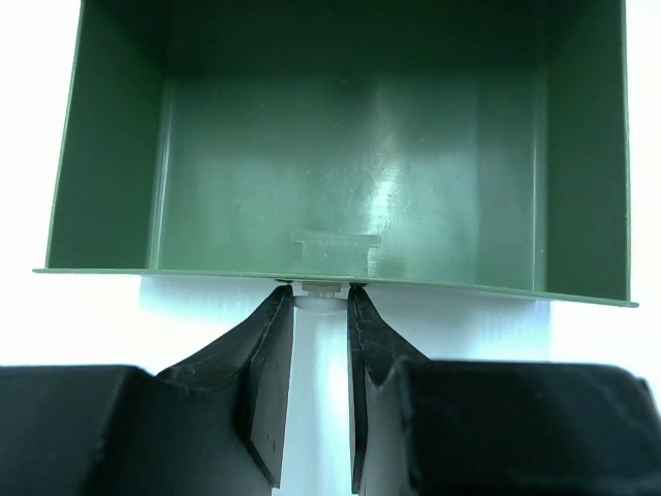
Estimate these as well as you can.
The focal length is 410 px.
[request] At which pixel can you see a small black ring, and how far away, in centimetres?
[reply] I don't see a small black ring.
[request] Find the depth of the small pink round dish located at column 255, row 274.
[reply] This image doesn't seem to have a small pink round dish in it.
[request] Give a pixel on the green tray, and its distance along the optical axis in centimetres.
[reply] column 114, row 134, 17.2 cm
